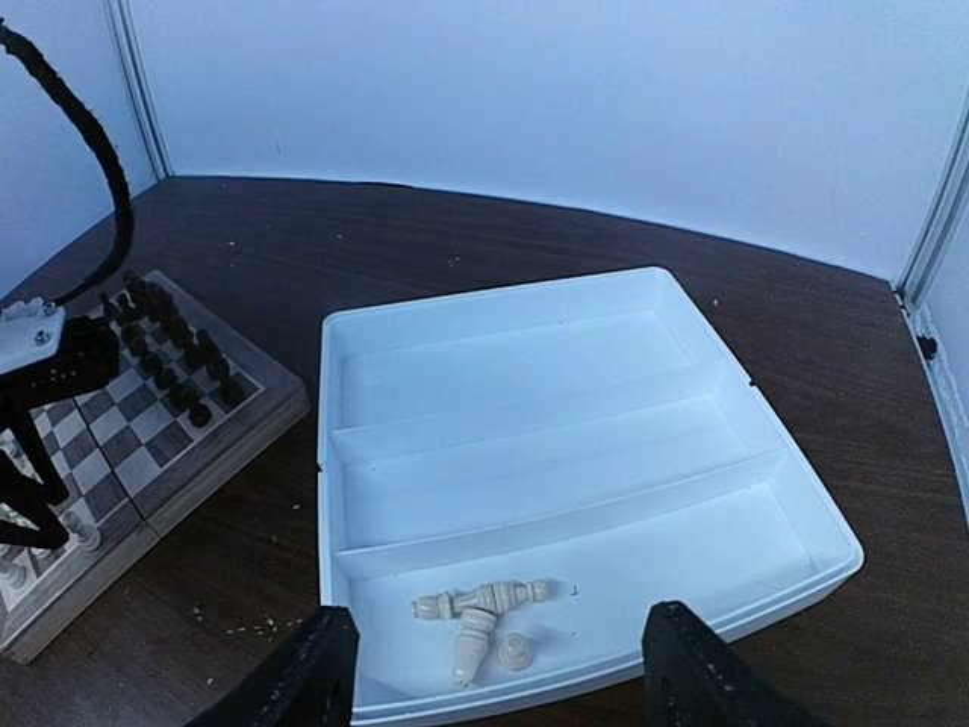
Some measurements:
Input: How much more must the gripper move forward for its fingers to be level with the board at column 132, row 461? No need to be exact.
Output: 17 cm
Input: I need to know whether the white tray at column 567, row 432 is less than 50 cm from the hand's fingertips. True or false?
Output: true
Input: left or right to line up w/ the board at column 132, row 461?
Output: left
